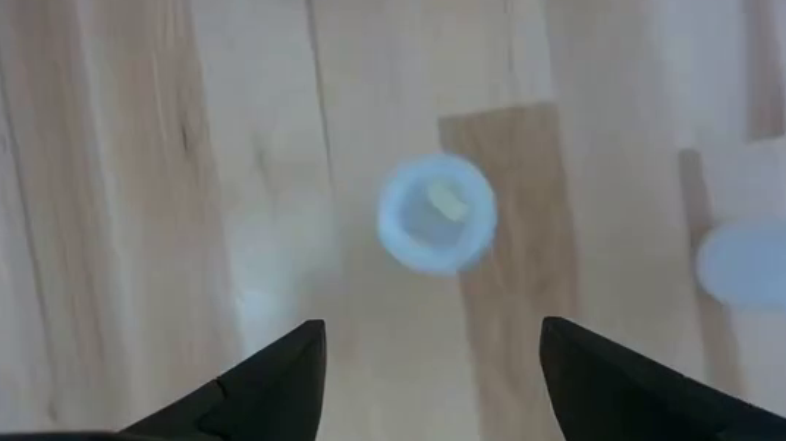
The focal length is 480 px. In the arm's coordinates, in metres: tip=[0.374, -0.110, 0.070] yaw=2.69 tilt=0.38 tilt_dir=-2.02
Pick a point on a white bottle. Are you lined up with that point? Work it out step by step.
White bottle: pixel (775, 261)
Going straight down, the gripper lands at: (417, 313)
Error right in the image ≈ 0.111 m
Error up in the image ≈ 0.019 m
Image right, in the arm's axes = (cos(yaw), sin(yaw)) = (cos(2.69), sin(2.69)) = (-0.900, 0.436)
Image up, in the arm's axes = (-sin(yaw), cos(yaw)) = (-0.436, -0.900)
Move = error right * image right + error up * image up = 0.111 * (-0.900, 0.436) + 0.019 * (-0.436, -0.900) = (-0.108, 0.031) m
New position = tip + move = (0.374, -0.110) + (-0.108, 0.031) = (0.266, -0.079) m
Distance to move = sqrt((-0.108)^2 + 0.031^2) = 0.112 m
Lined up (within 0.02 m)? 0.112 >= 0.02, so no
